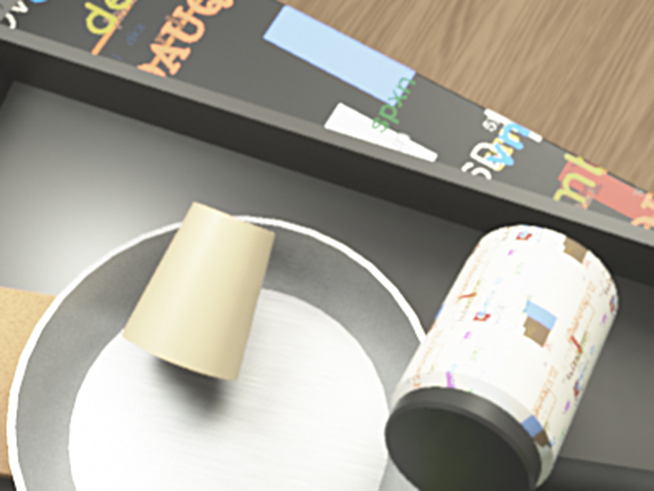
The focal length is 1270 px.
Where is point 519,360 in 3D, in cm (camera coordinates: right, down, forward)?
(9.6, 5.7, 63.8)

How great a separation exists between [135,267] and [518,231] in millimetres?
231

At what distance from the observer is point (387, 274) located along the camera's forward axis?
32.12 inches

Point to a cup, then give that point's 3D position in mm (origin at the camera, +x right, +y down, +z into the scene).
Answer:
(205,294), at (-67, 27, 706)

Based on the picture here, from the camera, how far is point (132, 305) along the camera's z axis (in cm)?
77.8

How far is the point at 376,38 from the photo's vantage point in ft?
5.875

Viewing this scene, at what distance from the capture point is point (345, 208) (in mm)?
831

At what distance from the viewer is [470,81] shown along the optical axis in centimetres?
176.1

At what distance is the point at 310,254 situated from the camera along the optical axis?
771 millimetres

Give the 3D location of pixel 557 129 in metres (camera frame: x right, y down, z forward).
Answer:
(0.314, -0.158, 1.731)

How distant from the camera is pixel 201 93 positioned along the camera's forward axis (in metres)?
0.784

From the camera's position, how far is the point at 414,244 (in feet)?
2.693

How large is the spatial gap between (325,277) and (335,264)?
0.49 inches

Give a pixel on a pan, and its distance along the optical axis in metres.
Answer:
(256, 445), 0.745 metres
